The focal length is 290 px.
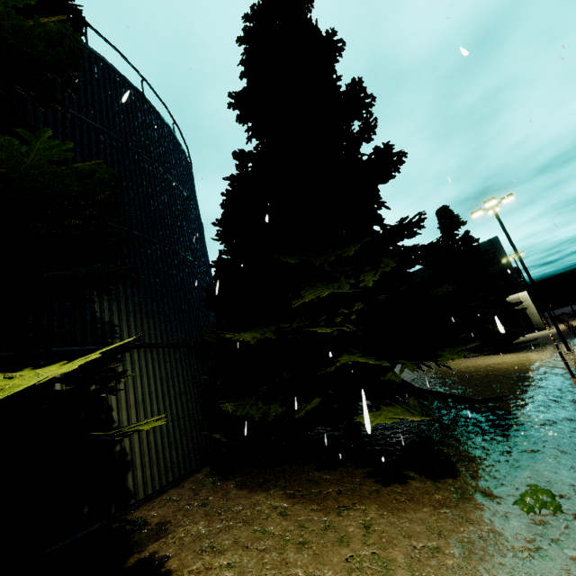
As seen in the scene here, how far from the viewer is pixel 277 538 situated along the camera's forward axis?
409 cm

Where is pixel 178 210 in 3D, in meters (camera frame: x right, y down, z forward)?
(-3.93, -2.80, 10.34)

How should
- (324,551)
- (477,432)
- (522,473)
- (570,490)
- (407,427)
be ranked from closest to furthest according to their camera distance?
1. (324,551)
2. (570,490)
3. (522,473)
4. (477,432)
5. (407,427)

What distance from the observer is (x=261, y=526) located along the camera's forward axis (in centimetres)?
443

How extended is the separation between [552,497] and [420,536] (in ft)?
6.07

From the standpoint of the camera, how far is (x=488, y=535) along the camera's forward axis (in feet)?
11.9

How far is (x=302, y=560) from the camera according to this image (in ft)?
11.9

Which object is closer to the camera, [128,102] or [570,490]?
[570,490]

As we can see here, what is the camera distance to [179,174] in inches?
454

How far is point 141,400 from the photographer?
20.5 ft

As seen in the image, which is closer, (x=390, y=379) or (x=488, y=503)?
(x=488, y=503)

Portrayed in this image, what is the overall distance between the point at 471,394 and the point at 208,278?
34.1ft

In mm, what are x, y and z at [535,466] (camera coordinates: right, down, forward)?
(4130, 2976, 4797)

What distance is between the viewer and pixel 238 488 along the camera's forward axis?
5.75 m

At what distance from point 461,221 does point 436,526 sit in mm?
29352

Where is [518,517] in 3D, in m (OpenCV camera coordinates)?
(3.08, 3.06, 3.85)

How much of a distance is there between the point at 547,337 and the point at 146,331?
35.9 m

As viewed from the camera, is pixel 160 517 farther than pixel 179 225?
No

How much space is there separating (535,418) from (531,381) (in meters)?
5.19

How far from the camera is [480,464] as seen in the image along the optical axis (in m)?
5.18

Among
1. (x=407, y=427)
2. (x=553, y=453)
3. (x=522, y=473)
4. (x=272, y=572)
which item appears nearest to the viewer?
(x=272, y=572)

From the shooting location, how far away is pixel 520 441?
18.6 ft

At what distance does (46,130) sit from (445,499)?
6.62 metres
